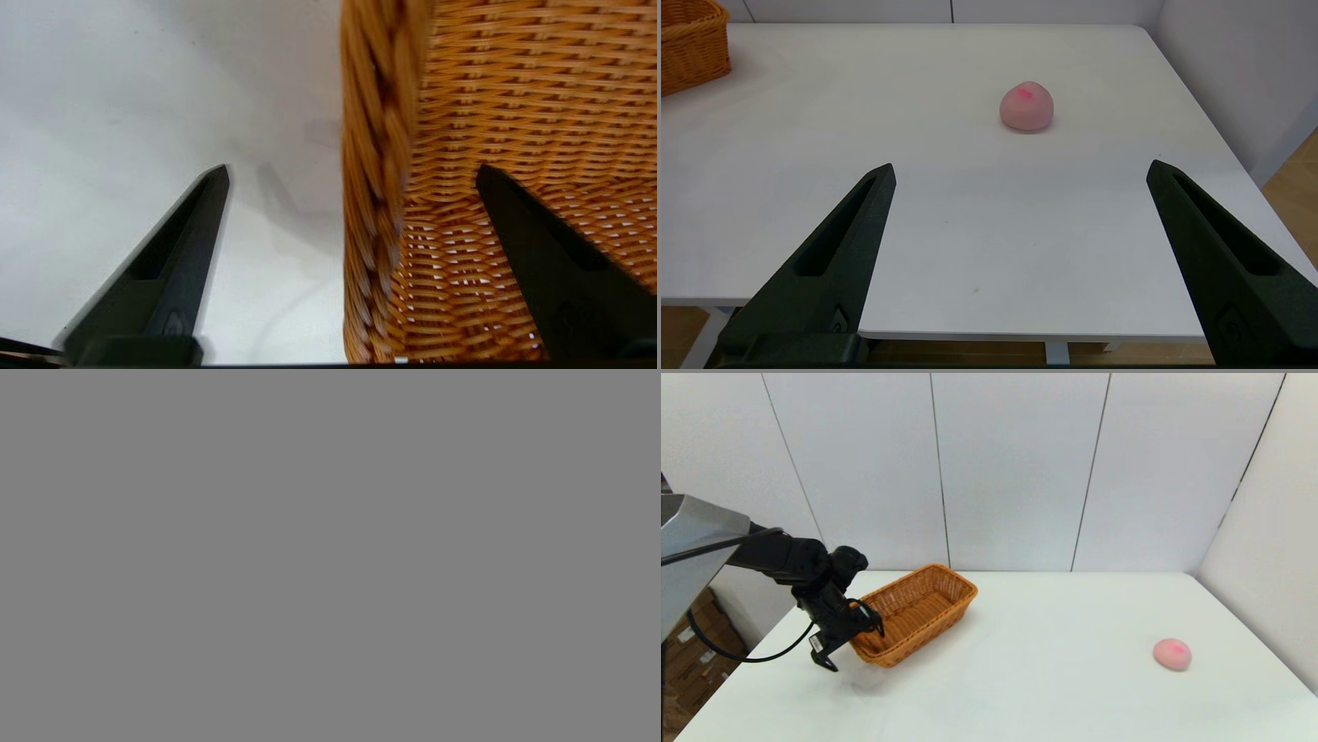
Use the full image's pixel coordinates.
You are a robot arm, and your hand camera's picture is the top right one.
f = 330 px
I need the width of the peach seen at (1026, 105). In centimetres, please. Leave out the unit. -> 6.2
Of the basket seen at (692, 47) and the peach seen at (1026, 105), which lies nearer to the camera? -> peach
